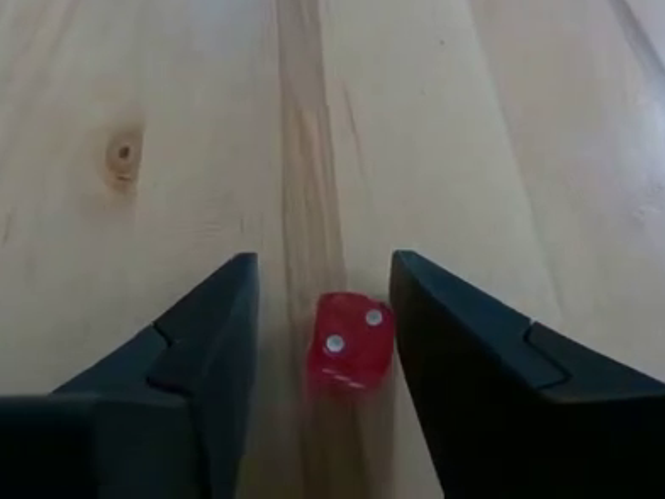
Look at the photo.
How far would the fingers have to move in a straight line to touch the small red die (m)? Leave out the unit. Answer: 0.018
